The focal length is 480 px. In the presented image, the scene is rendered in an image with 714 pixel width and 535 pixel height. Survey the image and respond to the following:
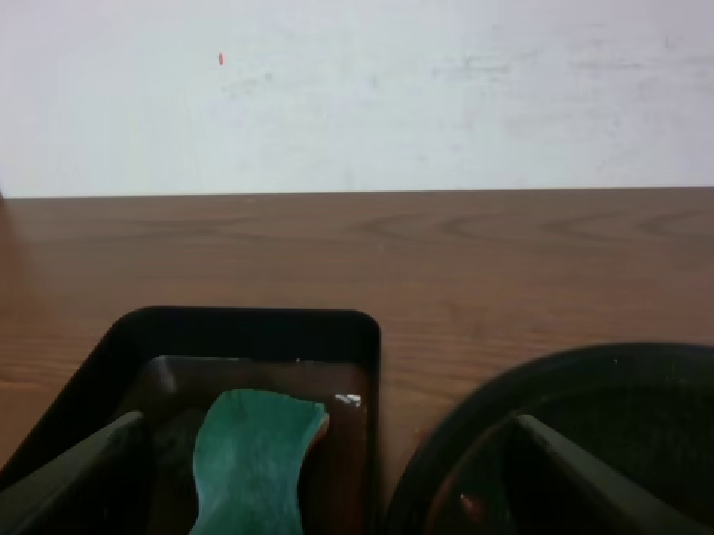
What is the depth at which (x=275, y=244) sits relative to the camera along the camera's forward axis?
0.50m

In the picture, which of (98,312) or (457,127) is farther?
(457,127)

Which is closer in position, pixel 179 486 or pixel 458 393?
pixel 179 486

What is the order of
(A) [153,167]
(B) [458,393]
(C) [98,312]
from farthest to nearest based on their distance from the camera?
(A) [153,167] > (C) [98,312] > (B) [458,393]

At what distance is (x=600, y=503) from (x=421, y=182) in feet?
1.78

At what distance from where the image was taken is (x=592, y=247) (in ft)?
1.55

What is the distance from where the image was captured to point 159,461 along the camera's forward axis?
0.914 feet

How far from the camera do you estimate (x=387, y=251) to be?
1.569 ft

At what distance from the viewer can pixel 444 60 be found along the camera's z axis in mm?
516

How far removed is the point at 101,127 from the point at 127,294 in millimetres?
261

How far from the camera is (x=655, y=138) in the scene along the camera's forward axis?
21.81 inches

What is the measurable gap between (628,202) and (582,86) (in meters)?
0.14

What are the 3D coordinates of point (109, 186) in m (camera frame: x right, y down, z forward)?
(-0.325, -0.106, 0.612)

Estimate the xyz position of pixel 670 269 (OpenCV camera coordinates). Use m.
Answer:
(0.272, 0.002, 0.435)

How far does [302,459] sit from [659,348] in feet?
0.80

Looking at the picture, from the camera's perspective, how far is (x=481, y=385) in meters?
0.32

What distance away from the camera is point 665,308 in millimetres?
389

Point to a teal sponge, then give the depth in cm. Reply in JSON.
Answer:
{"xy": [252, 455], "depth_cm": 24.4}
